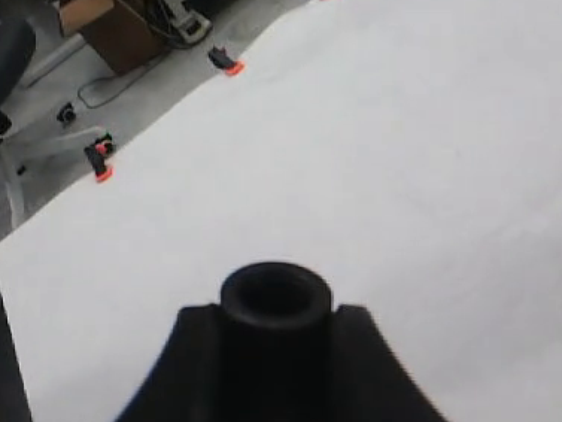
For point column 531, row 336 versus point column 501, row 166, closer to the camera is point column 531, row 336.
As far as I can tell, point column 288, row 372 is 10.7 centimeters from the camera.
In camera coordinates, point column 173, row 26 has a depth of 262.9 centimeters.
Point column 158, row 258 sits 61.5 centimeters from the camera.
The real-world distance between point column 158, row 258 and point column 173, row 26 is approximately 215.6 centimeters.
